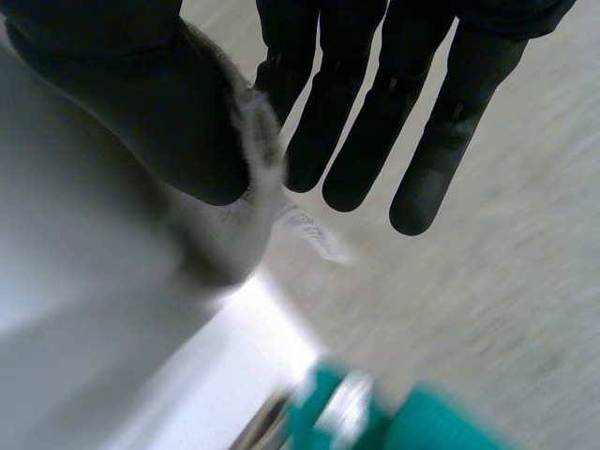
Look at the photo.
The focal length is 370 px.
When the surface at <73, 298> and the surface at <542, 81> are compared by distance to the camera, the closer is the surface at <73, 298>.
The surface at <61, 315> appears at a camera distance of 254 millimeters.
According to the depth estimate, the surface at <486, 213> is 523 millimeters from the camera.
